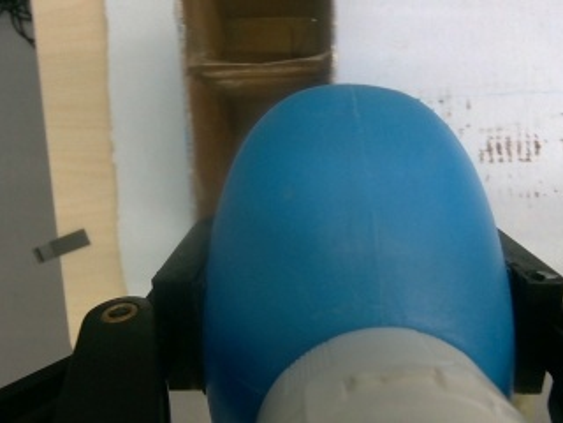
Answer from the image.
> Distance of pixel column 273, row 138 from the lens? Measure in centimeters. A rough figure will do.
Looks like 8cm.
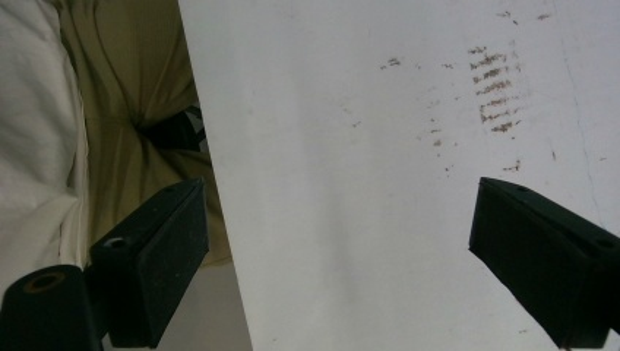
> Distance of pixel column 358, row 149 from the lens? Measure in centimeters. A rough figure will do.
Looks like 26cm.
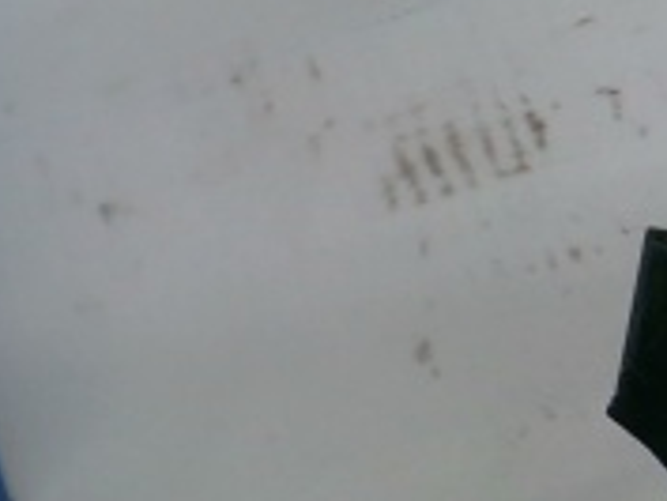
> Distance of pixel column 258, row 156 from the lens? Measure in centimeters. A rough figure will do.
Looks like 34cm.
